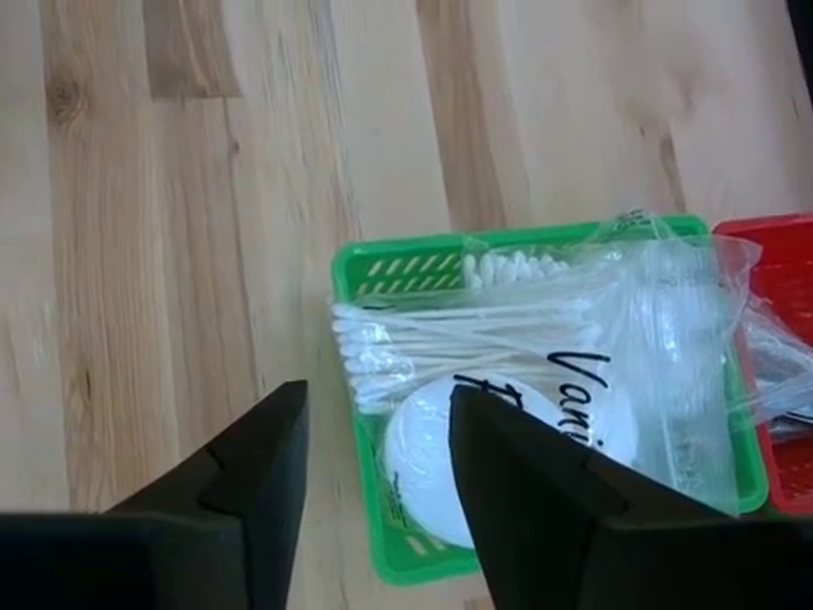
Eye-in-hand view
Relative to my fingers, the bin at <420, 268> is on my right.
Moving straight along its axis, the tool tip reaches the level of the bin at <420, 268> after 9.5 centimetres.
